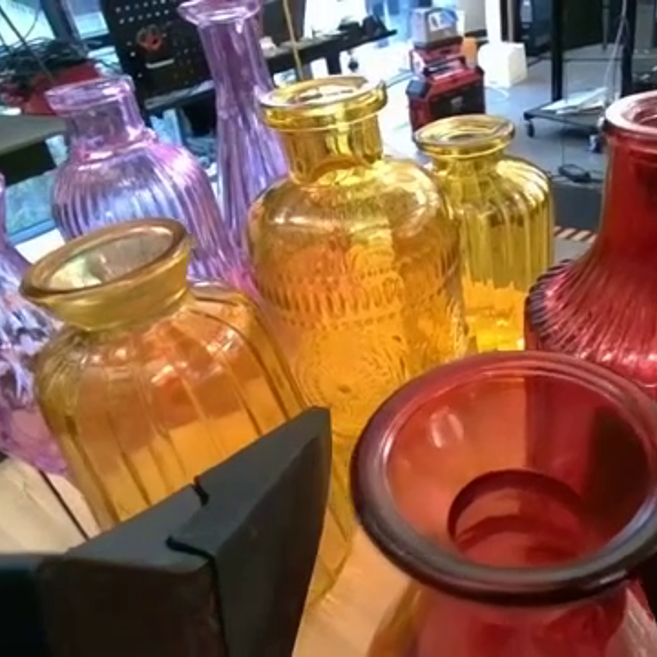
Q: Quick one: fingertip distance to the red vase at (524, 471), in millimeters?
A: 16 millimeters
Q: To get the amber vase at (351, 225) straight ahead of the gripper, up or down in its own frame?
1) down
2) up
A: 2
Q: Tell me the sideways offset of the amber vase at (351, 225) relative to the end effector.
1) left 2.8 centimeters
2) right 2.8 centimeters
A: 1
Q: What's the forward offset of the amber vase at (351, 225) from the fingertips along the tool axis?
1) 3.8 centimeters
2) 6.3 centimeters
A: 2
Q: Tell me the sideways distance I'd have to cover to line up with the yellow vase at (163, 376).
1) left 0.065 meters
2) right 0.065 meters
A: 1
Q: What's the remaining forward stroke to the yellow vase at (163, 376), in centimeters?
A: 1.9 centimeters
